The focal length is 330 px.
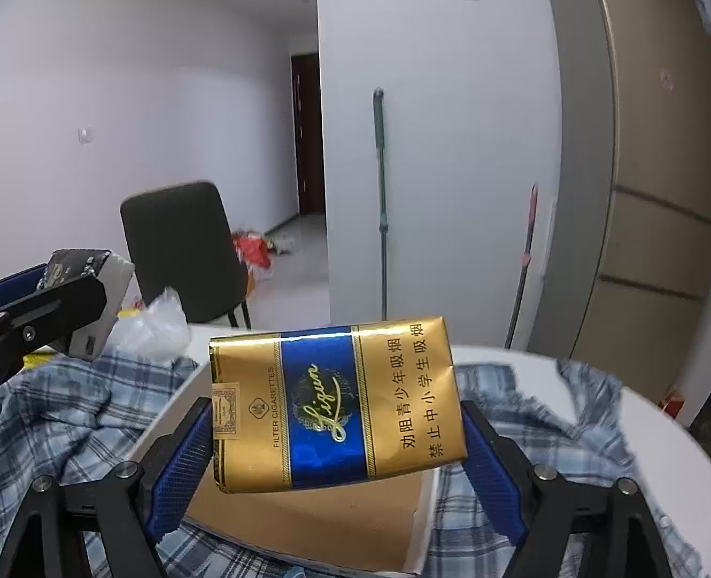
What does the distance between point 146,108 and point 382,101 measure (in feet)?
5.121

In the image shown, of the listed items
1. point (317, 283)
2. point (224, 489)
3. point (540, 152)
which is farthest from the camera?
point (317, 283)

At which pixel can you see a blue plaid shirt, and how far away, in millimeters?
[66, 416], 245 millimeters

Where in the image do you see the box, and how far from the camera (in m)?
(311, 529), 0.200 m

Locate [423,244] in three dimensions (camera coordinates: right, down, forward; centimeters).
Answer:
(27.9, -18.4, 133.0)

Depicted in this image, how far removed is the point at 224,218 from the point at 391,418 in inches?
42.67

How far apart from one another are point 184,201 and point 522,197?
121.9cm

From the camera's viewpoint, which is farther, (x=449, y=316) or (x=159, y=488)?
(x=449, y=316)

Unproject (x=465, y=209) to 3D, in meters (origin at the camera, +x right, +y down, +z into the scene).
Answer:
(0.438, -0.318, 1.228)

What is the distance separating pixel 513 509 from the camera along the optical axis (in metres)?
0.061

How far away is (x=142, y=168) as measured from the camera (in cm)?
166.2

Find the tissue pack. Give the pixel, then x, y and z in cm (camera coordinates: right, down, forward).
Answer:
[113, 288], at (-10.1, -0.2, 11.0)

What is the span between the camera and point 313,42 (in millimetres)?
3207

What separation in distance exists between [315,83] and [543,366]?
13.500 feet

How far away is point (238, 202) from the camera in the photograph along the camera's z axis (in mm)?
2847

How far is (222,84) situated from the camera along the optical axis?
2.287 metres

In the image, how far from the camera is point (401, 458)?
94mm

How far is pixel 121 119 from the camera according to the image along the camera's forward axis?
4.562ft

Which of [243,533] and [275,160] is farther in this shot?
[275,160]

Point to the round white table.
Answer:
[655, 428]

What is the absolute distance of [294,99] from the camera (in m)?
3.601
